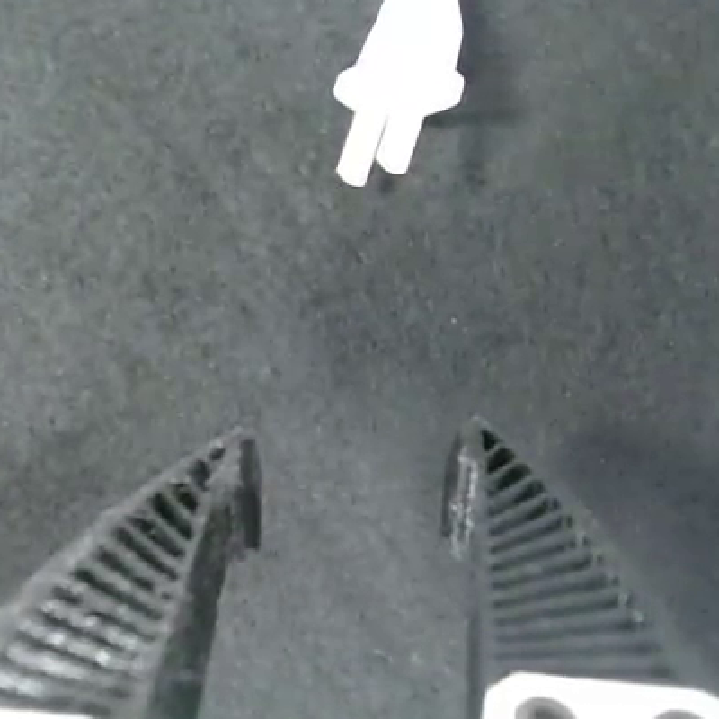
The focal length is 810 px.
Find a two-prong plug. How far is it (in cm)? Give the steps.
Pixel: (403, 62)
Endpoints: (369, 35), (463, 88)
Size in pixels = √((463 − 369)² + (88 − 35)²) = 108 px
Physical size ≈ 2.0 cm
Depth = focal length × physical size / size in pixels = 810 × 2.0 / 108 = 15.0 cm
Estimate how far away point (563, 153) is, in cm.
14.5
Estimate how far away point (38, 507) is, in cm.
16.1
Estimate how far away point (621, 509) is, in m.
0.143
